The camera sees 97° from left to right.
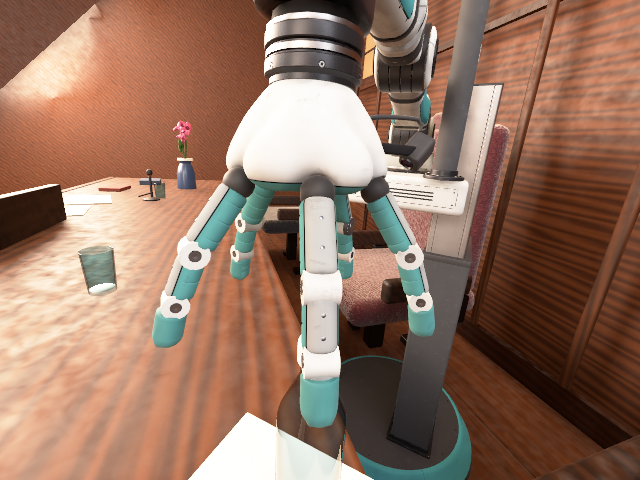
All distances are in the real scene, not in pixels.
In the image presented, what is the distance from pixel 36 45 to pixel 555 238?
5.07 metres

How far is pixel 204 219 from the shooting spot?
166mm

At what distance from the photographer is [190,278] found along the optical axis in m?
0.17

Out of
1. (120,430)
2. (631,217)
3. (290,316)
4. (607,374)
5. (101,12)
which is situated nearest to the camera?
(120,430)

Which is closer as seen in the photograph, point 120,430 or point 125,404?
point 120,430

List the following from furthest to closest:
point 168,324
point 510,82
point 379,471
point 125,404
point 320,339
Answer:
1. point 510,82
2. point 379,471
3. point 125,404
4. point 168,324
5. point 320,339

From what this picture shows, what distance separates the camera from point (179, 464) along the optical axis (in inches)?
13.40

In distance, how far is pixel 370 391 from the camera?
114.0 centimetres

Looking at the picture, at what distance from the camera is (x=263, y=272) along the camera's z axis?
88.7 cm

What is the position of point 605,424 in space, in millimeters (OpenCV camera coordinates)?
(1236, 799, 1237)

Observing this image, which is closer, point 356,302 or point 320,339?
point 320,339

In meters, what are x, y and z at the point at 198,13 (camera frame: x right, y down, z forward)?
(-1.467, -2.735, 3.450)

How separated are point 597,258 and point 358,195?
4.546ft

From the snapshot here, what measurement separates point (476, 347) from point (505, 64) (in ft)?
5.88

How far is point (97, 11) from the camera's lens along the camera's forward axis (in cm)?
317.0

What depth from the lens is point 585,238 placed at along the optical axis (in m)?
1.40

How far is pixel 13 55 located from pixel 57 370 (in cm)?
444.7

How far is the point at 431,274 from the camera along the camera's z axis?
0.77 metres

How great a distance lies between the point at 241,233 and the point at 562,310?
1880 millimetres

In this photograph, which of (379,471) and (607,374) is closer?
(379,471)

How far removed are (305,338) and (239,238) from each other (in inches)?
5.87

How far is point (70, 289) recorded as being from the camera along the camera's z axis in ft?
2.34

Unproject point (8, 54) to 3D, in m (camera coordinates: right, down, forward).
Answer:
(-3.329, -1.982, 3.053)
